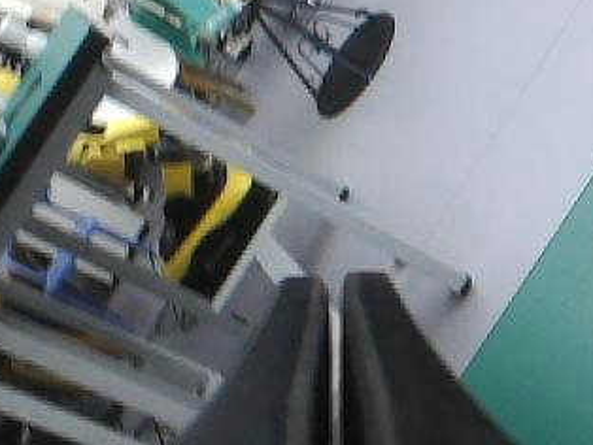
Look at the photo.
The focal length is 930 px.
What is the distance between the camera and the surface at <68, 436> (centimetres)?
about 186.3 cm

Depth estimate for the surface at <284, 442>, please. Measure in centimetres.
about 8.2 cm

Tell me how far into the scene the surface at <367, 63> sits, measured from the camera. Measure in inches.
about 113.2 in

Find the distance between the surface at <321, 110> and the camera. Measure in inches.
about 119.1 in

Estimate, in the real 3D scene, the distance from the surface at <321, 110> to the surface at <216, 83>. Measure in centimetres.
about 88.3 cm

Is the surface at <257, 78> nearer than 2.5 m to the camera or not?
nope

